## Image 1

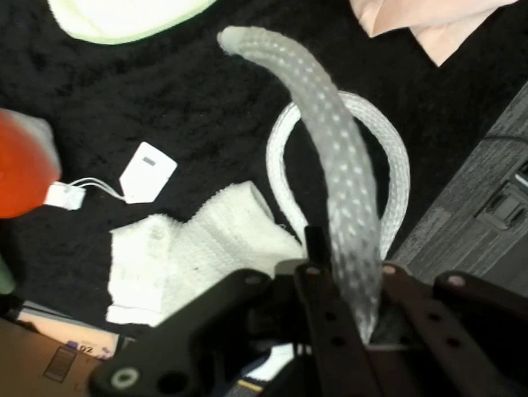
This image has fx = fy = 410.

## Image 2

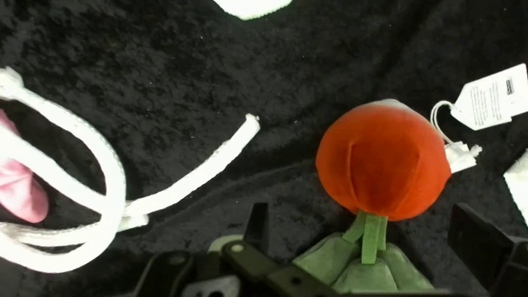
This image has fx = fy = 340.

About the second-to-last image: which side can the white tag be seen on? Left
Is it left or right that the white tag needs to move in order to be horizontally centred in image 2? Left
